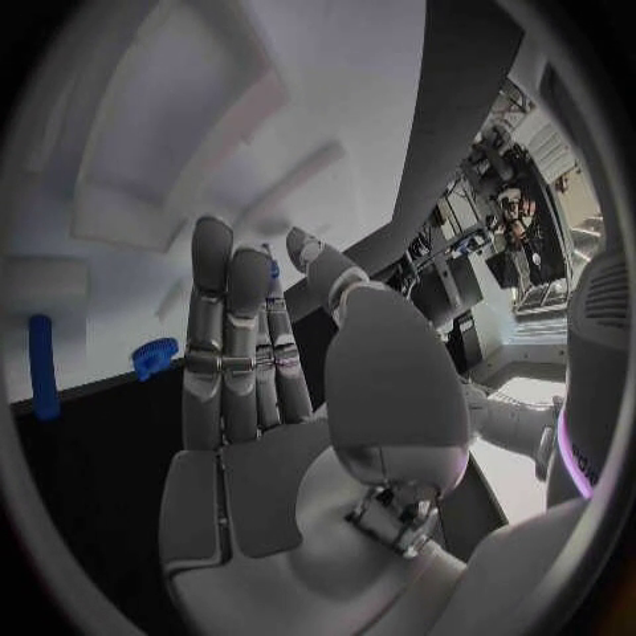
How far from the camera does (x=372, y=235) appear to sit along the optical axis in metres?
0.242

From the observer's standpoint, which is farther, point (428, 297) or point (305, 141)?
point (428, 297)

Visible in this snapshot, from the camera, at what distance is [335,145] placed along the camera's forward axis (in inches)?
2.93

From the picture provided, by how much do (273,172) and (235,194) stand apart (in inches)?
0.80

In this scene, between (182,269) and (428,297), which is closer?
(182,269)

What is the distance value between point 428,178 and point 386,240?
149 millimetres

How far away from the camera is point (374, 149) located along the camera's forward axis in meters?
0.086

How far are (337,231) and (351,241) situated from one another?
2.25 inches

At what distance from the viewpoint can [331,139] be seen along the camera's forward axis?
71 millimetres

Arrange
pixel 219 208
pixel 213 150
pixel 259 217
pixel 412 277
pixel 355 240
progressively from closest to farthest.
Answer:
pixel 213 150
pixel 219 208
pixel 259 217
pixel 355 240
pixel 412 277

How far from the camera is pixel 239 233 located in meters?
0.099

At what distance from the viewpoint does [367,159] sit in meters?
0.093

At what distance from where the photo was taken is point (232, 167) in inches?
2.39

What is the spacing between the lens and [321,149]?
0.241 feet

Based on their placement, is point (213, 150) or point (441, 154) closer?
point (213, 150)

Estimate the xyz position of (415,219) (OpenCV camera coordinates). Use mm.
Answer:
(176, -135, 259)

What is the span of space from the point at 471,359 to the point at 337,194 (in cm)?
381.2

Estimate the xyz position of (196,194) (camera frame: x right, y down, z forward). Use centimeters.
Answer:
(-5.1, -4.3, 6.1)

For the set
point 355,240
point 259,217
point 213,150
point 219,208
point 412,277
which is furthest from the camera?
point 412,277

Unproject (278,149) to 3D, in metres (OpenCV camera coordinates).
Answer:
(-0.015, -0.059, 0.064)

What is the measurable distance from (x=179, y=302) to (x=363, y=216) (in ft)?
0.600

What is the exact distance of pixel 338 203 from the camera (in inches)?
4.82
